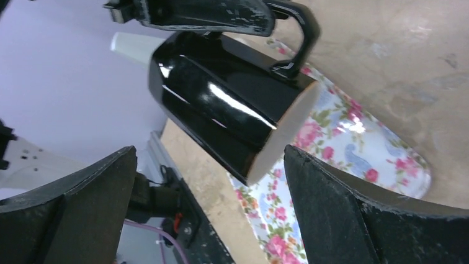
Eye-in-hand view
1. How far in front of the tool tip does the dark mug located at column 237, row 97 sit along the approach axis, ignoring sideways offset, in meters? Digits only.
0.033
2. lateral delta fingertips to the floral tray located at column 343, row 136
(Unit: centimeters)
right by 14.9
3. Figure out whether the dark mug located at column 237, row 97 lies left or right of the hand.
right
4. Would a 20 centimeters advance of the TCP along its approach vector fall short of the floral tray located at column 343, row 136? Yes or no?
No.
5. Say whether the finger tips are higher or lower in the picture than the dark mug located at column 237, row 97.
Lower.
